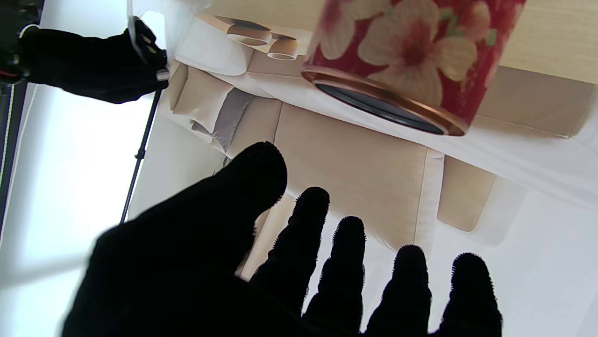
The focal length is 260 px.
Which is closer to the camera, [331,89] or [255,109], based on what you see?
[331,89]

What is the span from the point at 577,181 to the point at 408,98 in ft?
1.666

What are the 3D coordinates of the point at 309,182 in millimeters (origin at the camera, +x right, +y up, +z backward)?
(9, -31, -621)

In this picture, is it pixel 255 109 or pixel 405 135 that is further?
pixel 255 109

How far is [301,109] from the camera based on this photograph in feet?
2.259

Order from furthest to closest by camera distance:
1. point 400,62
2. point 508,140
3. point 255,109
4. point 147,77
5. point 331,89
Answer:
point 255,109 > point 508,140 > point 147,77 > point 331,89 > point 400,62

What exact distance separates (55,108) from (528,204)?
1.344 meters

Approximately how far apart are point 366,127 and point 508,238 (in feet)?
1.103

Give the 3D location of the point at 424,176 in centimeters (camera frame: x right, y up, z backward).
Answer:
(23.3, -1.3, -50.0)

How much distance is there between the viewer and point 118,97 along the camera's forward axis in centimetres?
32.4

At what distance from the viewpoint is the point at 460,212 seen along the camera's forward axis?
0.471 m

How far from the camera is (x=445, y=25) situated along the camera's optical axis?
0.102 meters

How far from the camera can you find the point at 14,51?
25.0cm

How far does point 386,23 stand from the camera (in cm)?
10.5

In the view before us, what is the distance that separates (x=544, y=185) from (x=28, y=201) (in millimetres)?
1570

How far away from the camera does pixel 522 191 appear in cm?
43.5

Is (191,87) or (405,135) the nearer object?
(405,135)

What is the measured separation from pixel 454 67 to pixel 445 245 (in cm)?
45.0

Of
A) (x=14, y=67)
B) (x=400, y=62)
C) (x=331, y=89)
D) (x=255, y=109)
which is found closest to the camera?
(x=400, y=62)

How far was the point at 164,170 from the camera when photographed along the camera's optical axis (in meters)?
0.916

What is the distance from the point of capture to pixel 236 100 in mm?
801

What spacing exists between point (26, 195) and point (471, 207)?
144.1 cm

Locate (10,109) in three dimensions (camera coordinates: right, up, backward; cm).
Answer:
(-92.9, 18.8, -78.2)
